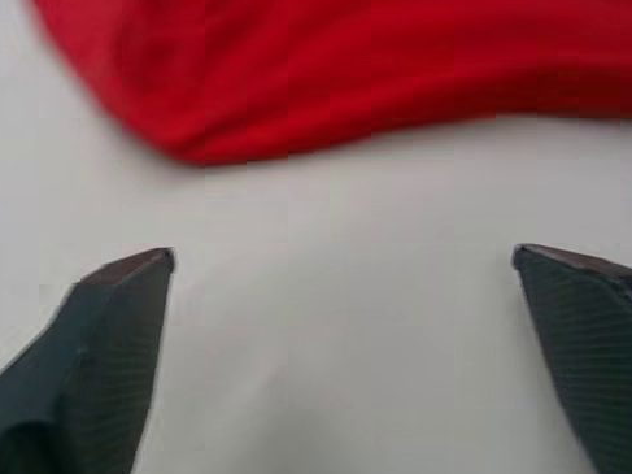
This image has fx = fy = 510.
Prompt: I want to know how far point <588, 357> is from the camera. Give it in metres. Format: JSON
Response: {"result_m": 0.079}

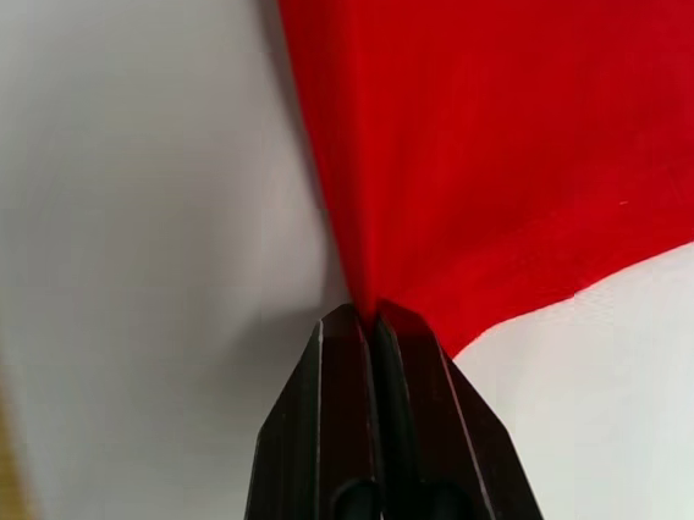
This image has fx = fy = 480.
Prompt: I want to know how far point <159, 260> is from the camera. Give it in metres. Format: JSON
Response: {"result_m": 0.087}

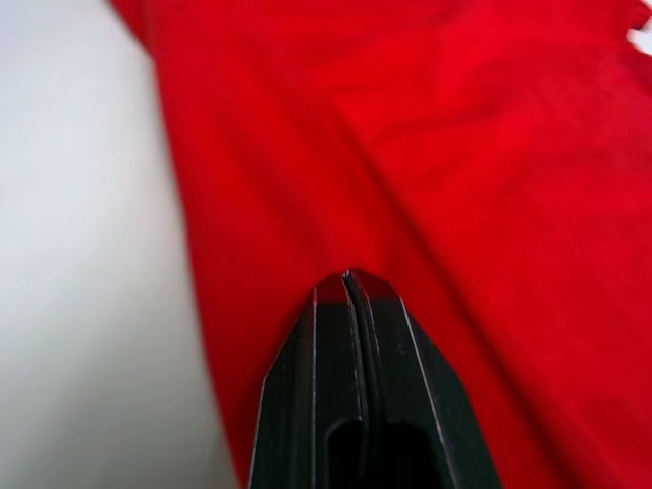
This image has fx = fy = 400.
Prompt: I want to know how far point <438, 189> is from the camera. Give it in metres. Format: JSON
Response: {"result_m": 0.115}

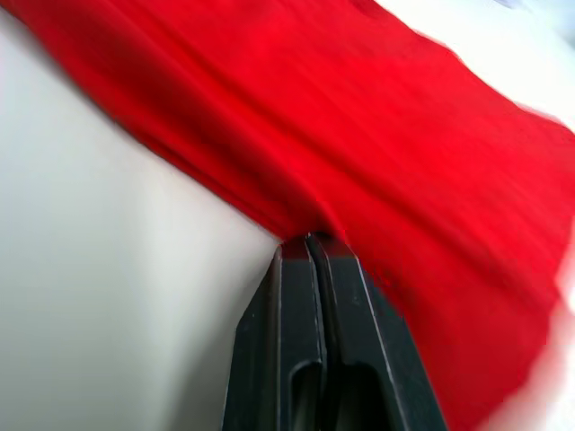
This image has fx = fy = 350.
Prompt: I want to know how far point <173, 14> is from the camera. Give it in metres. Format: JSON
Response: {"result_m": 0.116}

